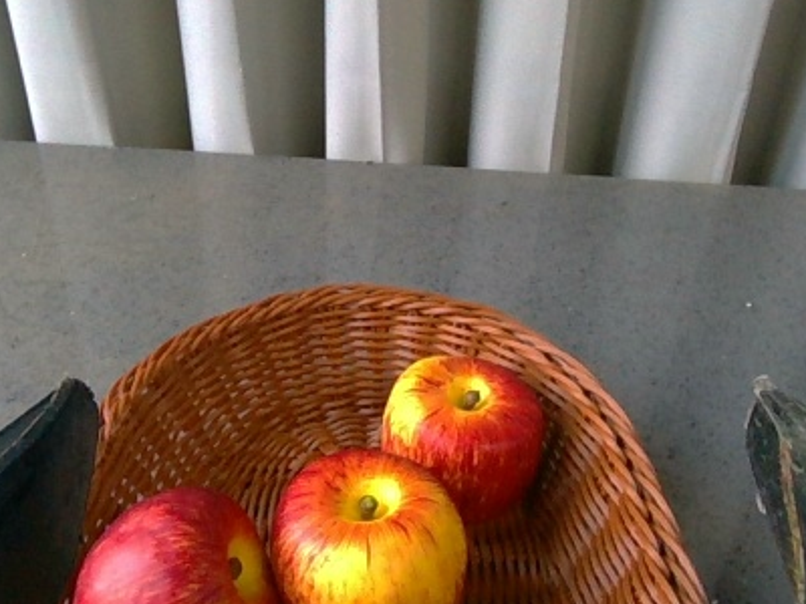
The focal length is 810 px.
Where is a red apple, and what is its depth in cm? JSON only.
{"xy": [460, 415], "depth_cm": 33.7}
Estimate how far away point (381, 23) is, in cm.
62.6
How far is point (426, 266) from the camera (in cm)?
57.1
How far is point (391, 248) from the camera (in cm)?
59.2
